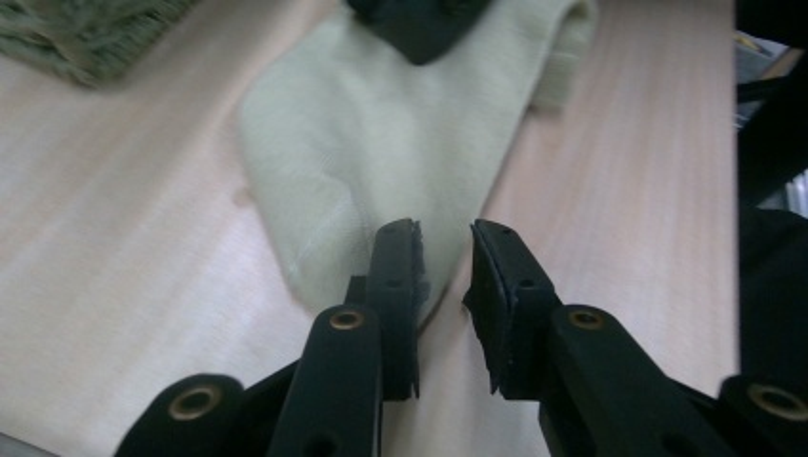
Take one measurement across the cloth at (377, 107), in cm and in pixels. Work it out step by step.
Actual size ≈ 7.0 cm
Edges: (290, 52), (492, 181)
Size in the image = √((492 − 290)² + (181 − 52)²) = 240 px
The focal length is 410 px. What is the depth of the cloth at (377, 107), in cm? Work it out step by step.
Depth = focal length × actual size ÷ size in the image = 410 × 7.0 ÷ 240 = 12.0 cm
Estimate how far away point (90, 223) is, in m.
0.104
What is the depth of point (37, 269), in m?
0.097
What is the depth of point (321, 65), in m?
0.122
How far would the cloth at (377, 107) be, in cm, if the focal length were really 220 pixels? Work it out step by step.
Depth = focal length × actual size ÷ size in the image = 220 × 7.0 ÷ 240 = 6.4 cm
